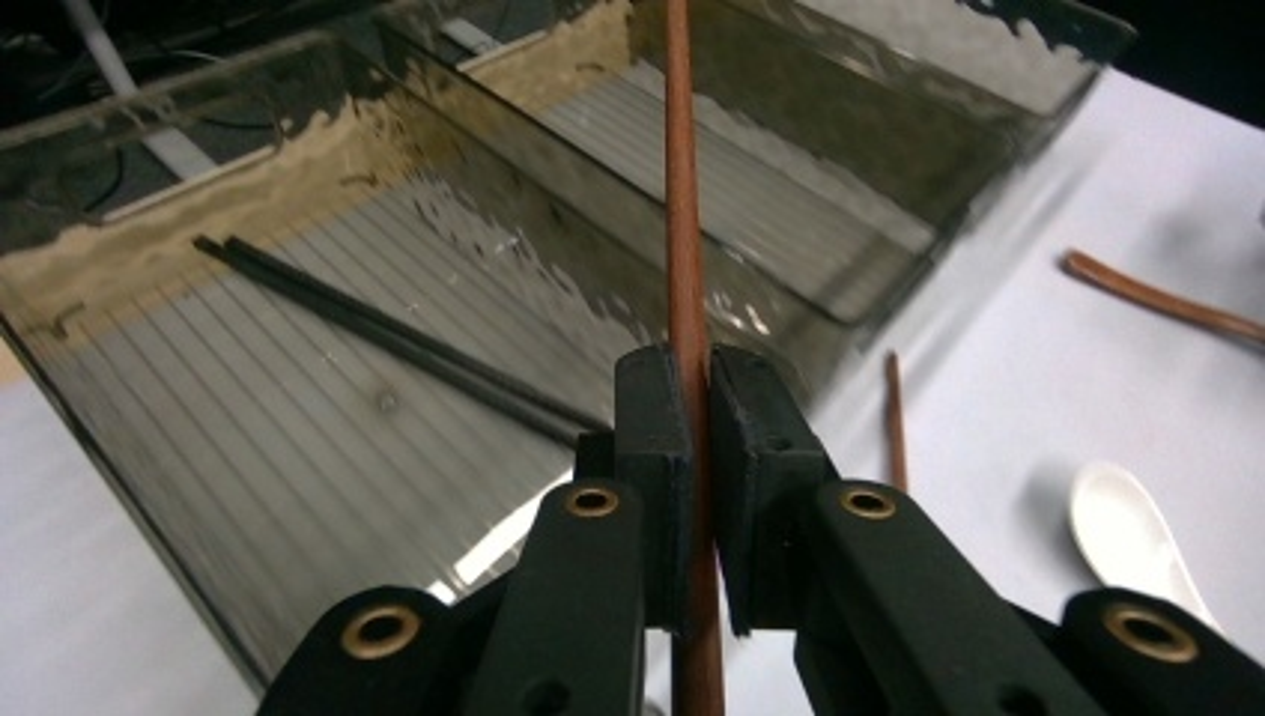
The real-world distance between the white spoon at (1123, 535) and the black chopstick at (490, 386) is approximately 25.1 cm.
